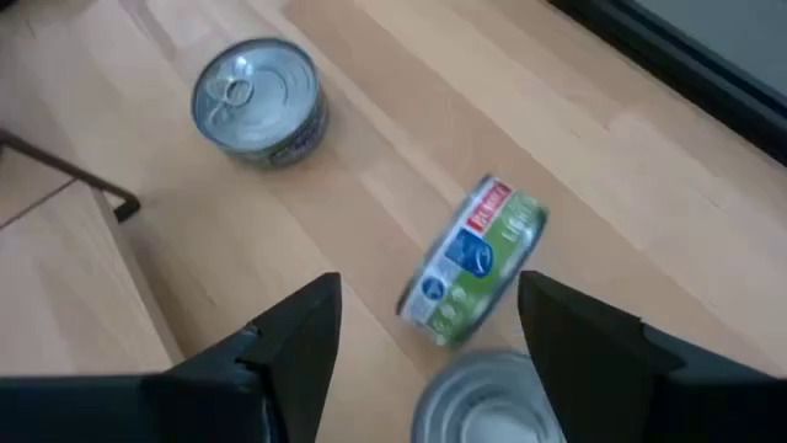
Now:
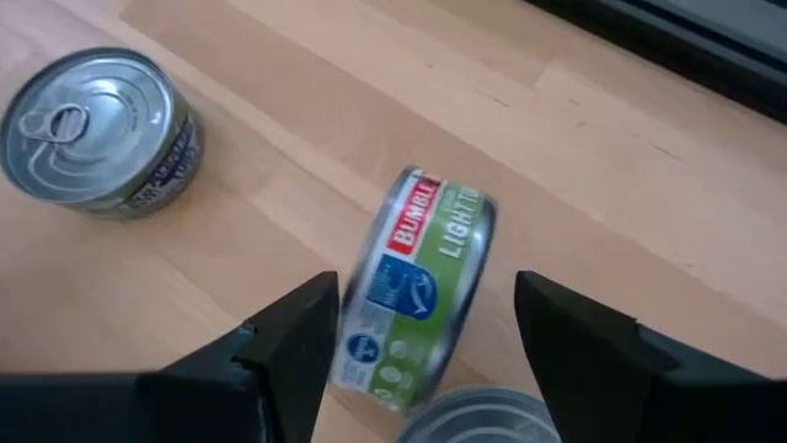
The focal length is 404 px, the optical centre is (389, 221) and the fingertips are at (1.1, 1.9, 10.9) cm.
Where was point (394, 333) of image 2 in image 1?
[458, 282]
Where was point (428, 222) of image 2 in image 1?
[497, 214]
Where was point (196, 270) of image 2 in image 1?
[307, 219]
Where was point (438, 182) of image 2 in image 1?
[510, 189]
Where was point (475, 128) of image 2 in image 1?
[548, 152]
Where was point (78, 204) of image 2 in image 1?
[236, 153]
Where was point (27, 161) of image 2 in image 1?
[208, 114]
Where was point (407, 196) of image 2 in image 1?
[486, 193]
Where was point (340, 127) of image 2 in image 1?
[438, 131]
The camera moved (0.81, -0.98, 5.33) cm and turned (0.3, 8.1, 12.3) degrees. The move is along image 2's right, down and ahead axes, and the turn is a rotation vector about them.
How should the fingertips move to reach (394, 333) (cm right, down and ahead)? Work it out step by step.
Same point in image 1: (458, 282)
Lens distortion: small
Without the rotation = (458, 282) rotated by (-0.3, -8.1, -12.3) degrees = (412, 273)
Parallax in y = 273 - 333 = -60 px
Pixels from centre = 273 - 221 = 52 px
Depth = (focal length · move down - pixels from centre · move ahead) / parallax = (404 · (-0.98) - 52 · 5.33) / (-60) = (-395.92 - 277.16) / (-60) = -673.08 / (-60) = 11.2 cm
Right of the camera = (x - centre x) · depth / focal length = (394 - 389) · 11.2 / 404 = 0.1 cm
Down from the camera = (y - centre y) · depth / focal length = (333 - 221) · 11.2 / 404 = 3.1 cm
Offset = (right, down, depth) - fingertips = (0.1, 3.1, 11.2) - (1.1, 1.9, 10.9) = (-1.0, 1.2, 0.3) cm
Would closing now pinch that exact spot? maybe
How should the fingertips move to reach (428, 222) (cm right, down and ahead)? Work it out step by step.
Same point in image 1: (497, 214)
Lens distortion: small
Without the rotation = (497, 214) rotated by (-0.3, -8.1, -12.3) degrees = (434, 200)
Parallax in y = 200 - 222 = -22 px
Pixels from centre = 200 - 221 = -21 px
Depth = (focal length · move down - pixels from centre · move ahead) / parallax = (404 · (-0.98) - (-21) · 5.33) / (-22) = (-395.92 - (-111.93)) / (-22) = -283.99 / (-22) = 12.9 cm
Right of the camera = (x - centre x) · depth / focal length = (428 - 389) · 12.9 / 404 = 1.2 cm
Down from the camera = (y - centre y) · depth / focal length = (222 - 221) · 12.9 / 404 = 0.0 cm
Offset = (right, down, depth) - fingertips = (1.2, 0.0, 12.9) - (1.1, 1.9, 10.9) = (0.1, -1.9, 2.0) cm
Would closing now pinch that exact spot? no
